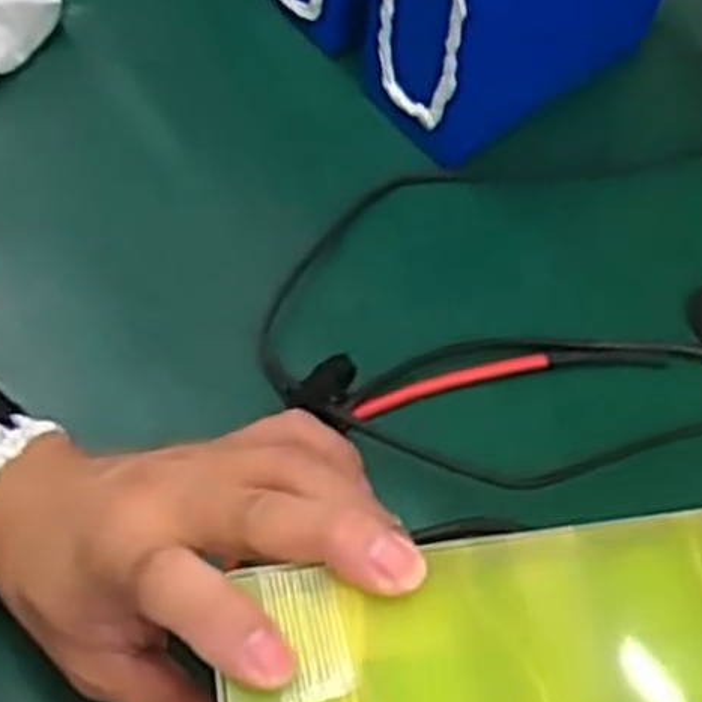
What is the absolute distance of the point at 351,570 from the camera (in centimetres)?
30.0

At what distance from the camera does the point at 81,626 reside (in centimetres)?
34.2

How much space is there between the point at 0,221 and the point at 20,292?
0.126 feet

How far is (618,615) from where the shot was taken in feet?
0.99

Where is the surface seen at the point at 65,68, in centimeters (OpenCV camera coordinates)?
(-15.0, -14.9, 59.8)

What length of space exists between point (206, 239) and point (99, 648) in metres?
0.29

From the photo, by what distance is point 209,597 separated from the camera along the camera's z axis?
291 millimetres

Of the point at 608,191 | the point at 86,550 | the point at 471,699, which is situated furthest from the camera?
the point at 608,191

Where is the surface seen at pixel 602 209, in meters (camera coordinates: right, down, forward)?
(0.131, -0.074, 0.581)

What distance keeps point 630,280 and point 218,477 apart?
0.30 metres

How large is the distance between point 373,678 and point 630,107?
41.8 centimetres

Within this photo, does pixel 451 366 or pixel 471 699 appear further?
pixel 451 366

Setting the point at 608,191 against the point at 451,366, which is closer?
the point at 451,366

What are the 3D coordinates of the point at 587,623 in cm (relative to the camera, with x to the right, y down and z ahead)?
(6.5, 7.4, 30.1)

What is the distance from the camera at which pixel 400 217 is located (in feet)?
1.84

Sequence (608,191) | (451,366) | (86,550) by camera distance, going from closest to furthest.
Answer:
(86,550), (451,366), (608,191)

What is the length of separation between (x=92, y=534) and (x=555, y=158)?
0.36 meters

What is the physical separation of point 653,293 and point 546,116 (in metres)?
0.12

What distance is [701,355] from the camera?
52.4 cm

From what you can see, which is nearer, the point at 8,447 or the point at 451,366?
the point at 8,447

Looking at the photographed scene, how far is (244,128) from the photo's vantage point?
0.64m

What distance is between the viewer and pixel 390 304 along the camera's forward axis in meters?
0.54

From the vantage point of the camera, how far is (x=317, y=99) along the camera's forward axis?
622 millimetres
